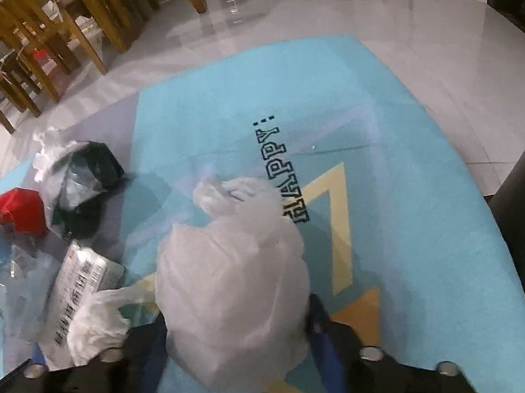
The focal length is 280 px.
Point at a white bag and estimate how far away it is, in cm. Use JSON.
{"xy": [230, 280], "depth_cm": 9.1}
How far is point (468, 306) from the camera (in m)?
0.110
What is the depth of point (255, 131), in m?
0.192
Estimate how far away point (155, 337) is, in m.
0.089
